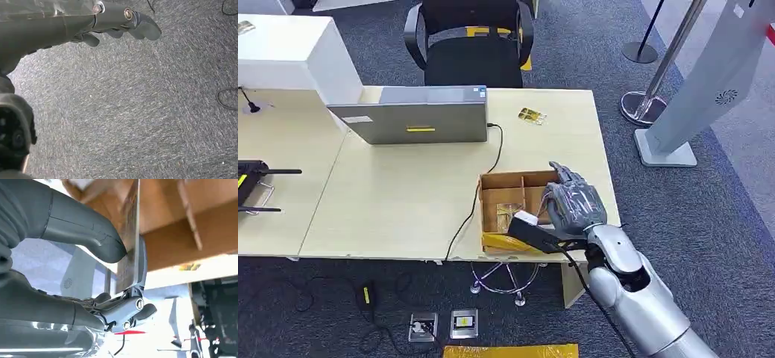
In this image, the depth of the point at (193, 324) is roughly one thousand eight hundred twenty-seven millimetres.
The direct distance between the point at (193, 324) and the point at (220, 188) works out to one thousand nine hundred sixty-five millimetres.
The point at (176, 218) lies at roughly two hundred two millimetres from the camera.
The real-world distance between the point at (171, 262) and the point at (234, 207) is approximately eighty-nine millimetres.
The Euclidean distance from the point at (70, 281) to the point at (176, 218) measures one thousand two hundred thirty-eight millimetres.
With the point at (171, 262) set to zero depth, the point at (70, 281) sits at one thousand one hundred forty-five millimetres.
